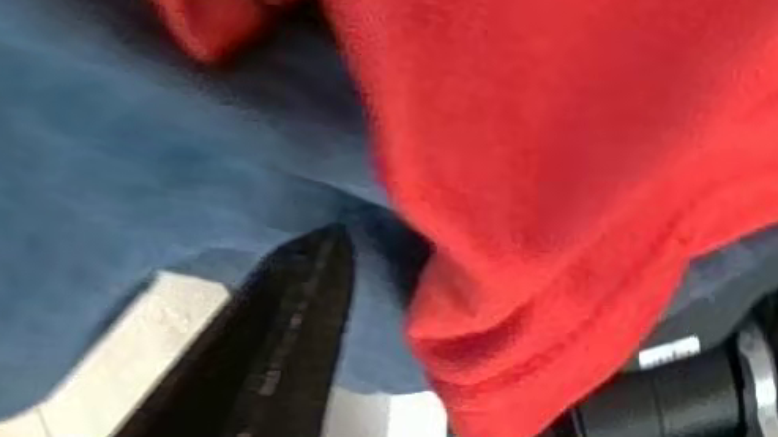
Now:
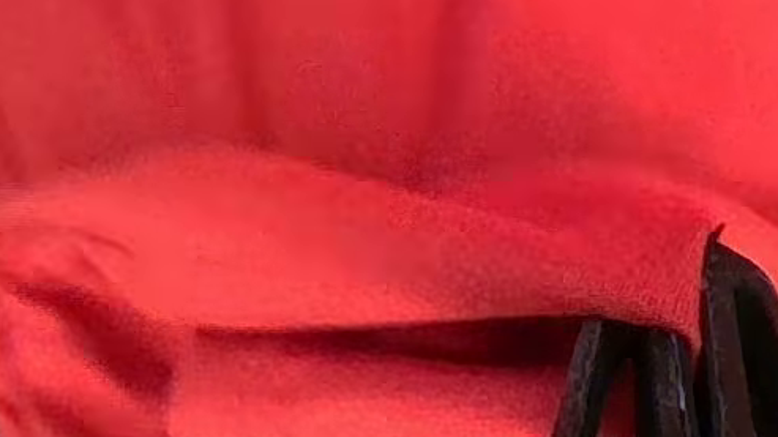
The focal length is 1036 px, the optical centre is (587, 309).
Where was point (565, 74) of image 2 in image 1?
out of view
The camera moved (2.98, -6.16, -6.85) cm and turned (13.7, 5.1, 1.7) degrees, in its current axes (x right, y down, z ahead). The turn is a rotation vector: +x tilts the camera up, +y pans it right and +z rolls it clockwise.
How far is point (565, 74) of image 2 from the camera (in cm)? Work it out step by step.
Match in image 1: out of view, so can't triangulate
Depth by eye ≈ 21.6 cm
